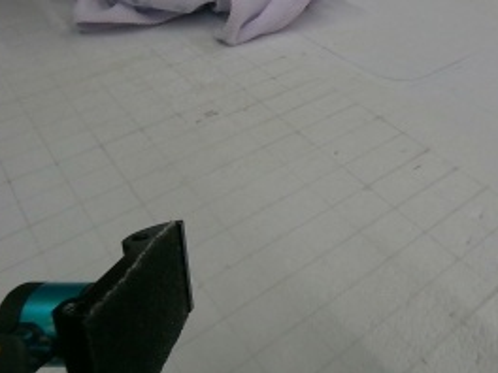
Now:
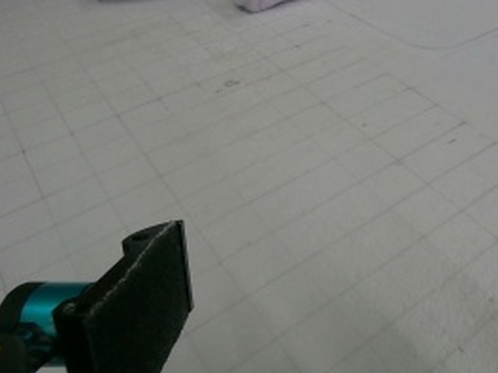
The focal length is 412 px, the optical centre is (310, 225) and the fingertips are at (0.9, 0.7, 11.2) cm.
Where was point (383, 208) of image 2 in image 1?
[353, 231]
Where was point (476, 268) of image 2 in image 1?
[437, 285]
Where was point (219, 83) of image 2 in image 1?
[199, 114]
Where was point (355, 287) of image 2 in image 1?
[327, 305]
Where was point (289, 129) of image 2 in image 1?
[266, 157]
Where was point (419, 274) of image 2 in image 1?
[386, 292]
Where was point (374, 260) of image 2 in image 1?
[344, 280]
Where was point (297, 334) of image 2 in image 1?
[272, 351]
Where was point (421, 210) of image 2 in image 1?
[388, 232]
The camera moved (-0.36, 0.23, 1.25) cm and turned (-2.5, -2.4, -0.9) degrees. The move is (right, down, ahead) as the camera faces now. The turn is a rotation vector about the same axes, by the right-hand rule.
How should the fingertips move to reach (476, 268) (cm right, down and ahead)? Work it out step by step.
Same point in image 1: (437, 285)
Lens distortion: small
Corrected for the turn = (437, 285) rotated by (2.5, 2.4, 0.9) degrees = (455, 270)
Parallax in x = 455 - 476 = -21 px
Pixels from centre = 455 - 310 = 145 px
Depth = (focal length * move right - pixels from centre * move ahead) / parallax = (412 * (-0.36) - 145 * 1.25) / (-21) = (-148.32 - 181.25) / (-21) = -329.57 / (-21) = 15.7 cm
Right of the camera = (x - centre x) * depth / focal length = (476 - 310) * 15.7 / 412 = 6.3 cm
Down from the camera = (y - centre y) * depth / focal length = (268 - 225) * 15.7 / 412 = 1.6 cm
Offset = (right, down, depth) - fingertips = (6.3, 1.6, 15.7) - (0.9, 0.7, 11.2) = (5.4, 0.9, 4.5) cm
Is that point where the fingertips would close? no
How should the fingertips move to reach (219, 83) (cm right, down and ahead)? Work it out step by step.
Same point in image 1: (199, 114)
Lens distortion: small
Corrected for the turn = (199, 114) rotated by (2.5, 2.4, 0.9) degrees = (218, 94)
Parallax in y = 94 - 83 = 11 px
Pixels from centre = 94 - 225 = -131 px
Depth = (focal length * move down - pixels from centre * move ahead) / parallax = (412 * 0.23 - (-131) * 1.25) / 11 = (94.76 - (-163.75)) / 11 = 258.51 / 11 = 23.5 cm
Right of the camera = (x - centre x) * depth / focal length = (219 - 310) * 23.5 / 412 = -5.2 cm
Down from the camera = (y - centre y) * depth / focal length = (83 - 225) * 23.5 / 412 = -8.1 cm
Offset = (right, down, depth) - fingertips = (-5.2, -8.1, 23.5) - (0.9, 0.7, 11.2) = (-6.1, -8.8, 12.3) cm
Is that point where the fingertips would close? no
